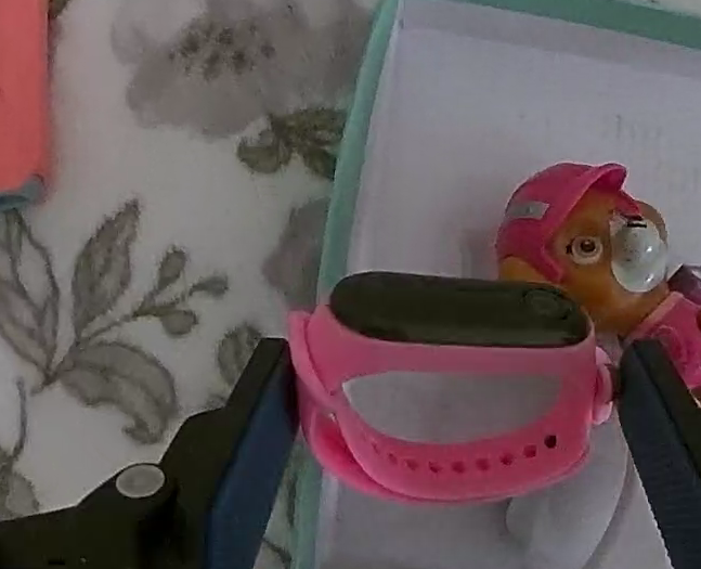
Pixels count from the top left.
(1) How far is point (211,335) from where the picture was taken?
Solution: 0.170 m
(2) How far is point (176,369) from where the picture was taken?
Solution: 0.170 m
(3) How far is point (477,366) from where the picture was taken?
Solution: 0.105 m
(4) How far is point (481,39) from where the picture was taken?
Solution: 0.168 m
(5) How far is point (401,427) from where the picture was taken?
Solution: 0.165 m
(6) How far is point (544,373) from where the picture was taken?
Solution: 0.105 m
